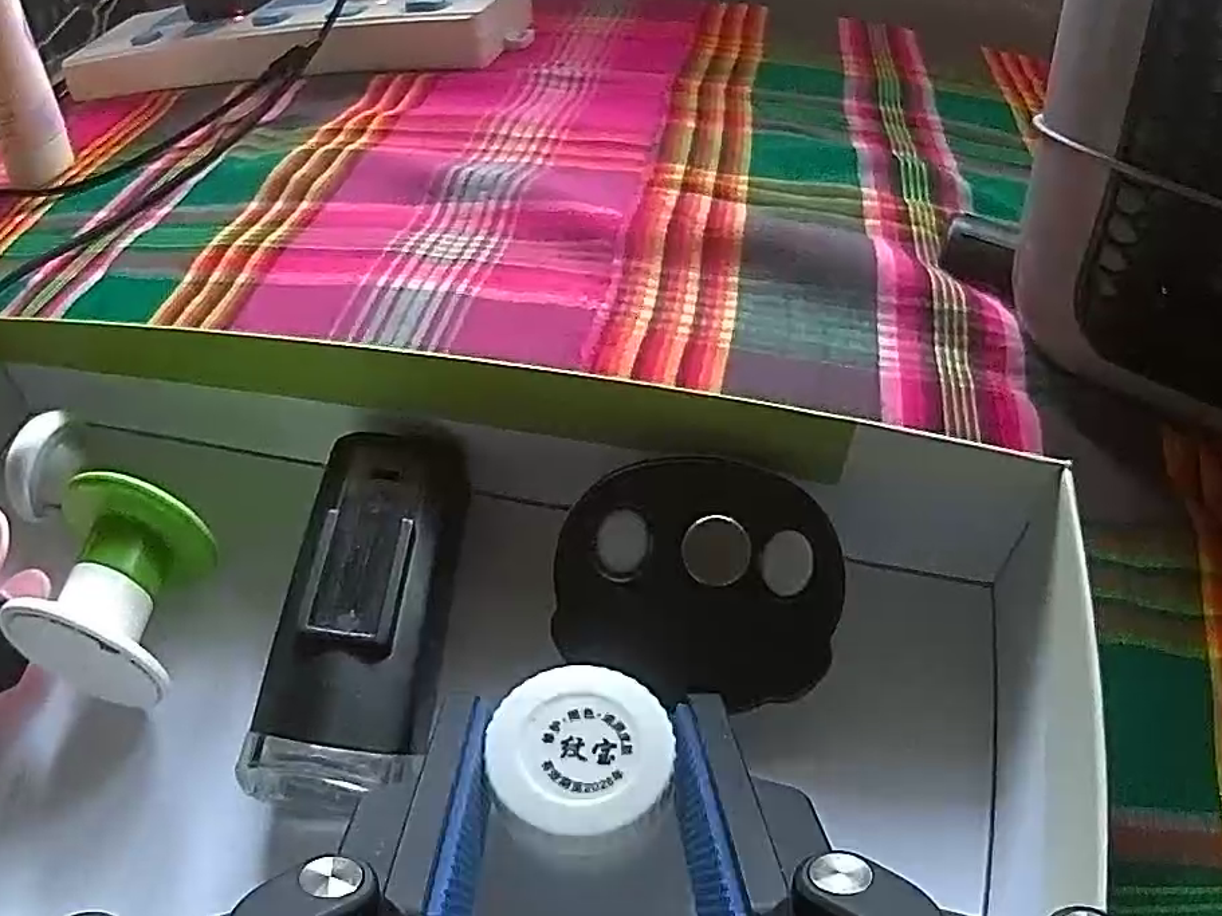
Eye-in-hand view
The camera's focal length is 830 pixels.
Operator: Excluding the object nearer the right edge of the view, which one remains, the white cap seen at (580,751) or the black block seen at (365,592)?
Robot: The black block.
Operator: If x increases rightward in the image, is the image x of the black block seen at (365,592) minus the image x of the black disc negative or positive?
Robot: Negative.
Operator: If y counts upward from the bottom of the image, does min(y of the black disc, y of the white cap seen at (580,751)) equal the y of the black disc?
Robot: No.
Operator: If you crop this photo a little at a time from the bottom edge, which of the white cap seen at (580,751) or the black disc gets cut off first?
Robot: The white cap.
